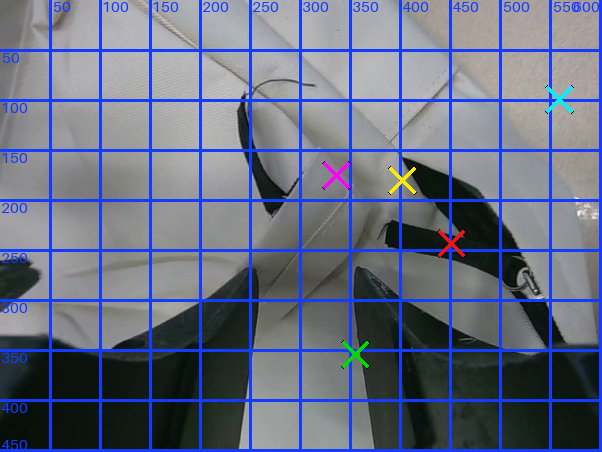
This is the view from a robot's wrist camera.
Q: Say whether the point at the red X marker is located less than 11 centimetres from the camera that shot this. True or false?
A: false
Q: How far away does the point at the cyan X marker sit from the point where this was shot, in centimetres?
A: 15 centimetres
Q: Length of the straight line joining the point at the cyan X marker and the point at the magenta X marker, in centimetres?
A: 10 centimetres
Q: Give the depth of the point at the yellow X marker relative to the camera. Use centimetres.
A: 16 centimetres
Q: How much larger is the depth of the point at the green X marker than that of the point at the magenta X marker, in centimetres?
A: 2 centimetres
